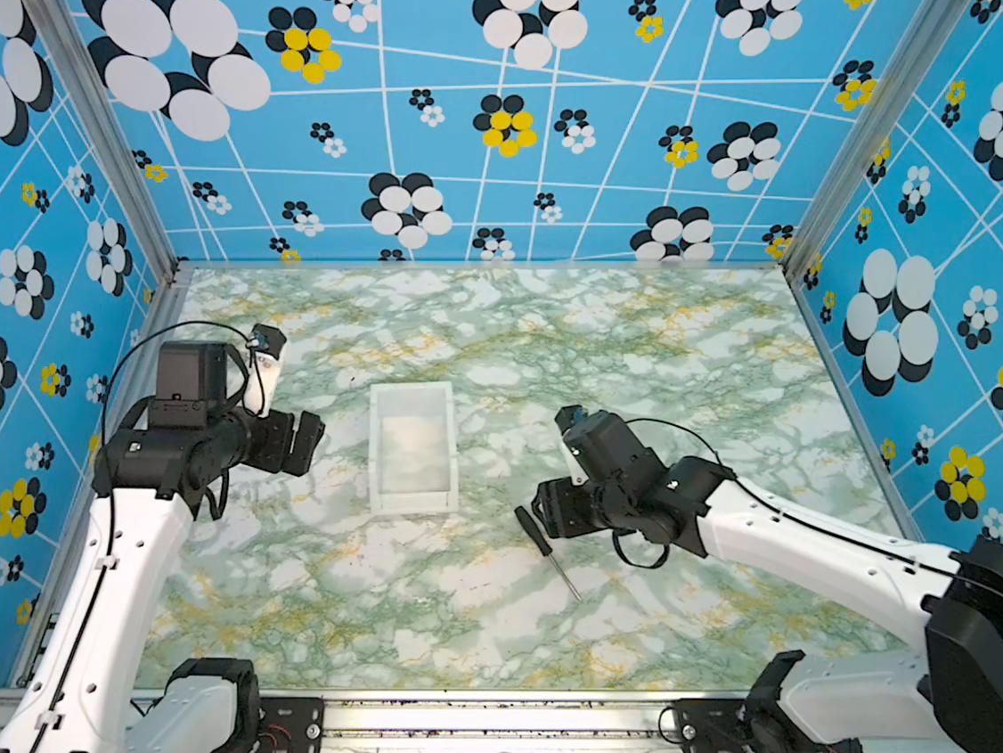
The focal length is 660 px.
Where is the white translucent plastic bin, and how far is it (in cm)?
(414, 451), 98.2 cm
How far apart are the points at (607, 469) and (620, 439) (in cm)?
3.3
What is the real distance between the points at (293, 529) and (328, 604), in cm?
11.6
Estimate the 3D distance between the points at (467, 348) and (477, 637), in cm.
45.3
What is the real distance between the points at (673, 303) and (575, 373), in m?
0.246
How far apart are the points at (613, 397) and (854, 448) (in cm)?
35.7
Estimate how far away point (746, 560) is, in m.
0.562
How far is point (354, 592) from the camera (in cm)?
85.8
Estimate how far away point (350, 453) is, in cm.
98.5
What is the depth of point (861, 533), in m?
0.499
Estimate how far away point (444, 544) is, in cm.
89.8
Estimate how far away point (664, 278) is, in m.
1.209
